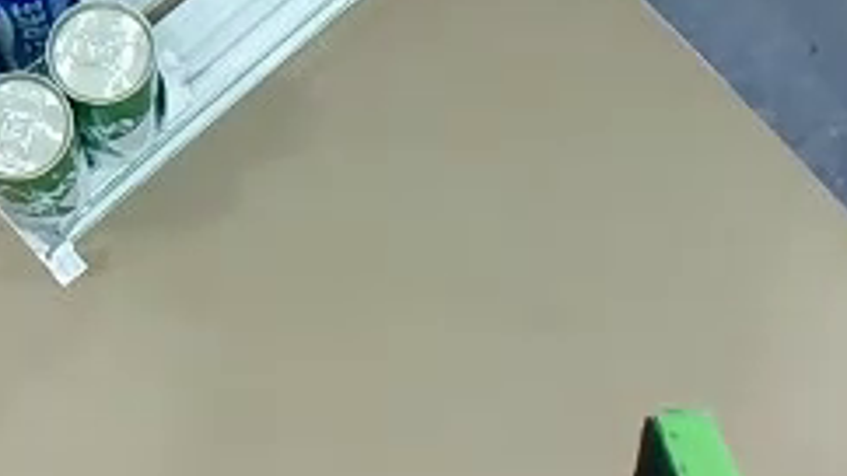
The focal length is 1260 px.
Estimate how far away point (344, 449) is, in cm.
67.7
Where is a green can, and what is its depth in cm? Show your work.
Position in the image: (103, 54)
Opposite edges: (61, 89), (156, 65)
Apparent span = sqrt((156 - 61)^2 + (89 - 65)^2) = 98 px
Real span ≈ 4.6 cm
Distance from the camera = focal length * real span / apparent span = 1260 * 4.6 / 98 = 59.1 cm
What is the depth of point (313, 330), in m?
0.69
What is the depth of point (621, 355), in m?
0.70
